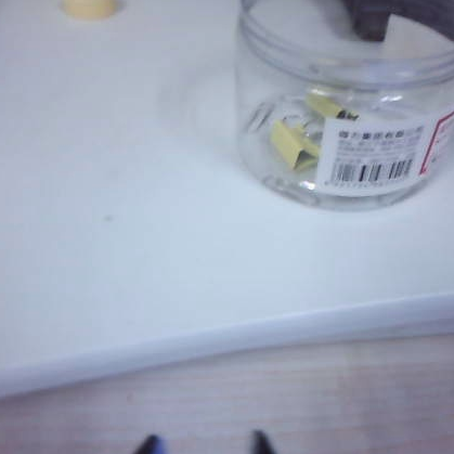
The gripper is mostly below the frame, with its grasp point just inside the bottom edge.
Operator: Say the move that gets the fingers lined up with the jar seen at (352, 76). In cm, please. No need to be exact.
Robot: 4 cm to the right, 5 cm up.
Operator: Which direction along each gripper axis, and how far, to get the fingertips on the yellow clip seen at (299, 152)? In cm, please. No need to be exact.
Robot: 3 cm to the right, 2 cm up, 13 cm forward.
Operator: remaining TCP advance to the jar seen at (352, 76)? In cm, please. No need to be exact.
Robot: 12 cm.
